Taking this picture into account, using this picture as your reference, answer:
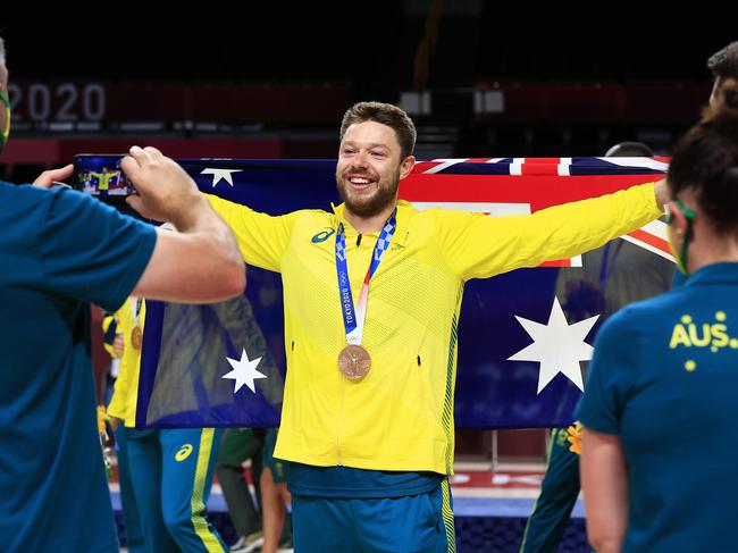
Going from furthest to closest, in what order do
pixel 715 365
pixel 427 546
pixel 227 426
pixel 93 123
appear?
pixel 93 123
pixel 227 426
pixel 427 546
pixel 715 365

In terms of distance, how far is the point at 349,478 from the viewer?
3.17m

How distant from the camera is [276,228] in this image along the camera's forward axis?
3.55 meters

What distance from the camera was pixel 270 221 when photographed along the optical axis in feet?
11.7

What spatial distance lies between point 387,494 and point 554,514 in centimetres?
168

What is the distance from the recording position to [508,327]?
4.19 meters

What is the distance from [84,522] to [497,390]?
2.48 m

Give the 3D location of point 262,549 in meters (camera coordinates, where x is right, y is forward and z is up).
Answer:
(-0.60, 6.08, -1.55)

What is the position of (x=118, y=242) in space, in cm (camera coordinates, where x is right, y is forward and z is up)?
(-42, 180, 6)

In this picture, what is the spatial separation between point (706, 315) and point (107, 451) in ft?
17.7

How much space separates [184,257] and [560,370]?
8.62 feet

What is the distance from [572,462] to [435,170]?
1.40 meters

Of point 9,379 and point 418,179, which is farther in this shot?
point 418,179

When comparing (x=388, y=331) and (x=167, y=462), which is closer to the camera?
(x=388, y=331)

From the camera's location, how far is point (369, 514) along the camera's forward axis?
10.3ft

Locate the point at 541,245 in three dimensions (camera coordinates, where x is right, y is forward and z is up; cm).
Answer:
(54, 338, 10)

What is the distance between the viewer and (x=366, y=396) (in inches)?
125

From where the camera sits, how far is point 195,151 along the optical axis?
13953 millimetres

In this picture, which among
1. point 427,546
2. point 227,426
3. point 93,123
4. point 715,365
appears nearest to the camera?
point 715,365

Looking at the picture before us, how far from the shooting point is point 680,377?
1781 millimetres

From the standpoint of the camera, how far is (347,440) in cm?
316

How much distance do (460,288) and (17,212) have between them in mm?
1889

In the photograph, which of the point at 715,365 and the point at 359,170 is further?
the point at 359,170
